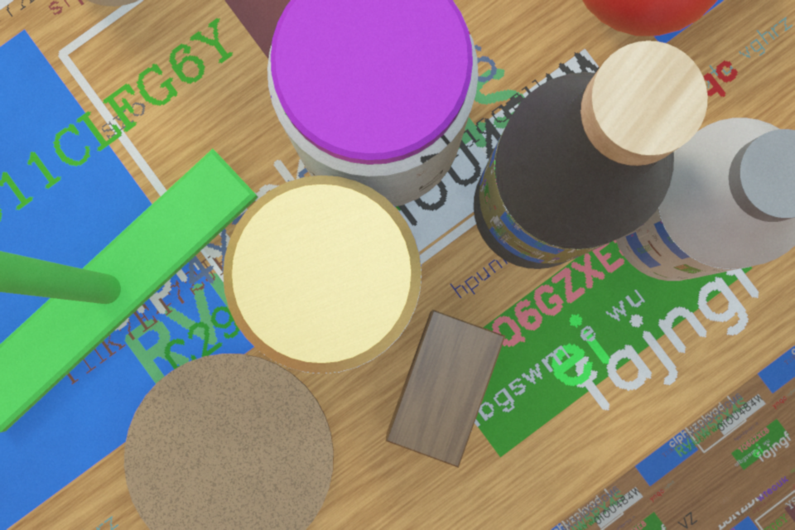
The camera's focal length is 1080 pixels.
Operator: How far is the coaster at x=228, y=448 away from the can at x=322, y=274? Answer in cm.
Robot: 13.9
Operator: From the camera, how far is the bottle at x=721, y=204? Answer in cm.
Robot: 38.3
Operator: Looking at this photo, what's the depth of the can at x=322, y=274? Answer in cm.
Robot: 39.9
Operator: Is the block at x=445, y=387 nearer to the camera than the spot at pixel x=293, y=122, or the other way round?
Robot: spot at pixel x=293, y=122
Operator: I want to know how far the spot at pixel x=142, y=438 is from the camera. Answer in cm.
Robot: 50.0
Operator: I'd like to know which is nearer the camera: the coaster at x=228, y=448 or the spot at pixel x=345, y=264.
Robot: spot at pixel x=345, y=264
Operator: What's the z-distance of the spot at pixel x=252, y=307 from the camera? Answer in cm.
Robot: 39.8
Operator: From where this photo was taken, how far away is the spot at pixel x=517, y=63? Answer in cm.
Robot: 51.6
